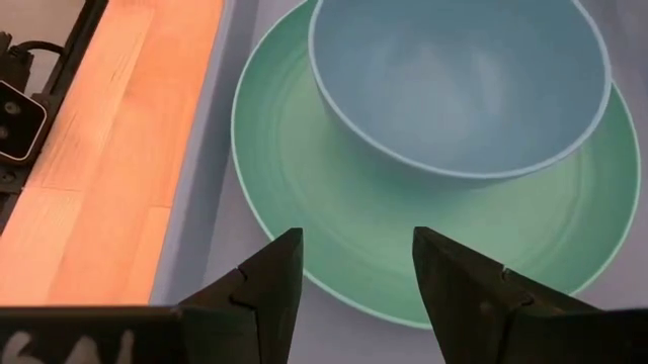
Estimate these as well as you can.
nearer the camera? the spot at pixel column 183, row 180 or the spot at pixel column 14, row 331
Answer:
spot at pixel column 14, row 331
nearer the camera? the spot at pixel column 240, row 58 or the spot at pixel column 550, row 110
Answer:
spot at pixel column 550, row 110
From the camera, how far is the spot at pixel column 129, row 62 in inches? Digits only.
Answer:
10.4
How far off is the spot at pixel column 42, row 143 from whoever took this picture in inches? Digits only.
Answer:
9.3
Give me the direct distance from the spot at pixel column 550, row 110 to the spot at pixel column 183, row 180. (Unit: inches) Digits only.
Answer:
8.4
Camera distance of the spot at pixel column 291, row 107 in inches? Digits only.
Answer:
9.1
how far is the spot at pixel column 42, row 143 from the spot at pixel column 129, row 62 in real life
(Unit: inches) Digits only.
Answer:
3.5
